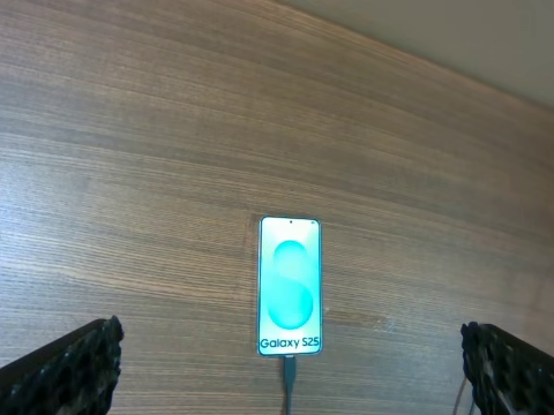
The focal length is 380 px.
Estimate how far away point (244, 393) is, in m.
0.371
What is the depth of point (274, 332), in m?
0.388
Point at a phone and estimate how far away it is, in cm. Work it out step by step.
Location: (289, 286)
Opposite edges: (290, 218), (290, 354)
Span in pixels = 354 - 218 = 136 px
Real span ≈ 14.4 cm
Depth = focal length × real span / span in pixels = 380 × 14.4 / 136 = 40.2 cm
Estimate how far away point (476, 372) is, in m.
0.096
